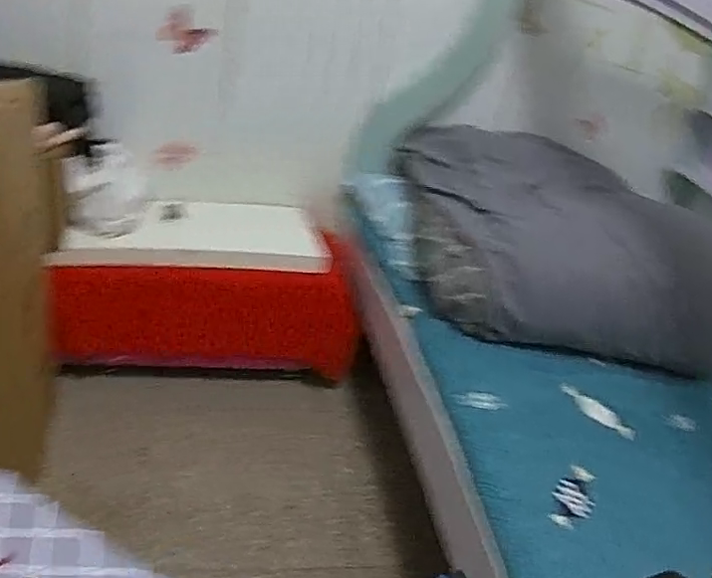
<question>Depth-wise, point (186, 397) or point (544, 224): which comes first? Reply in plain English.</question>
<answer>Should be point (544, 224).</answer>
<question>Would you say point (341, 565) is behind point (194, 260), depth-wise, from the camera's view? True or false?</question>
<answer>false</answer>
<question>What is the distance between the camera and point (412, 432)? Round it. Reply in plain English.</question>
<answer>That's 4ft.</answer>
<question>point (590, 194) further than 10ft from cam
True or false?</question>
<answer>false</answer>
